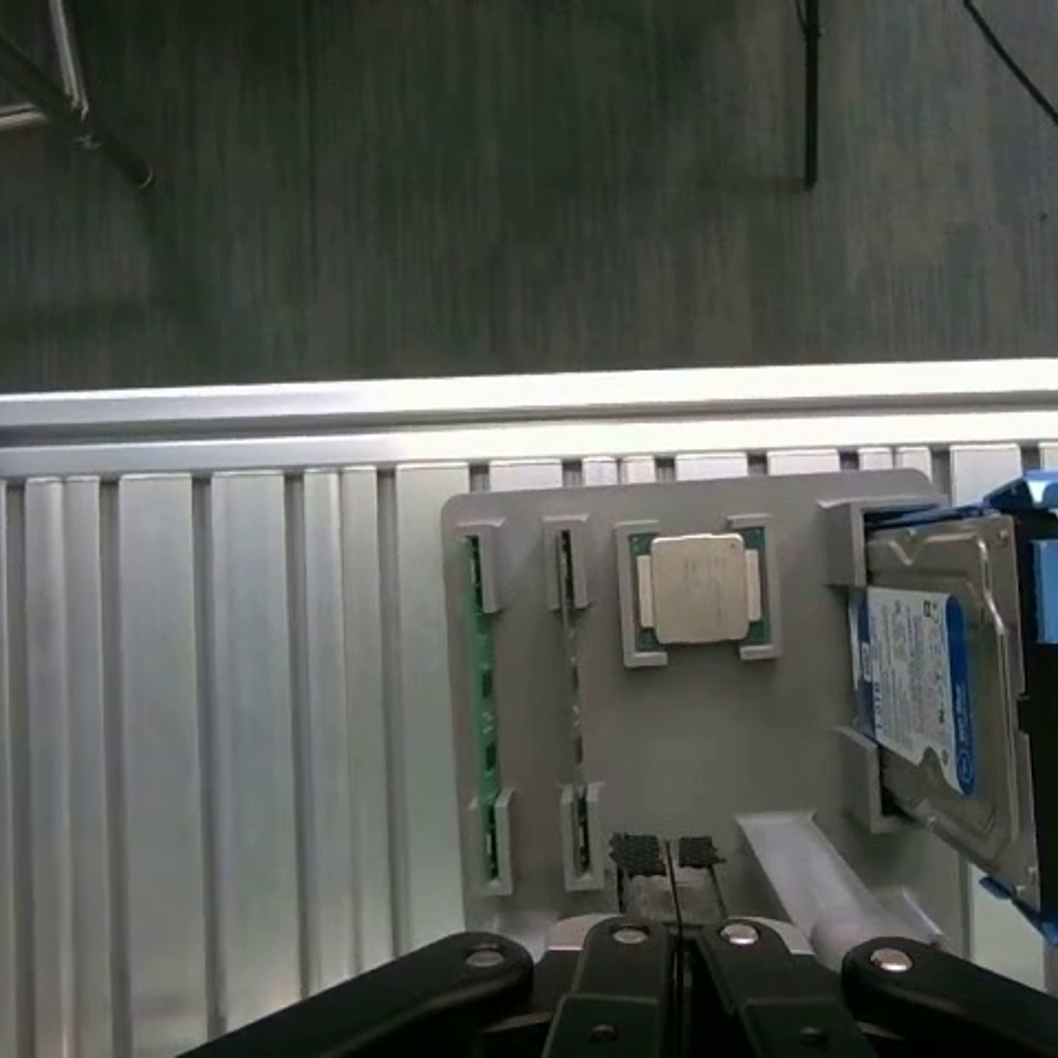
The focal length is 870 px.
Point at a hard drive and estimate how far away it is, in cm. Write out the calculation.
Location: (979, 671)
Endpoints: (976, 509), (990, 877)
Size in the image = √((990 - 976)² + (877 - 509)²) = 368 px
True size ≈ 10.3 cm
Depth = focal length · true size / size in the image = 870 · 10.3 / 368 = 24.4 cm
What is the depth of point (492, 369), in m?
1.21
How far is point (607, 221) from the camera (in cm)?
122.0
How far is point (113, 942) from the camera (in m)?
0.36
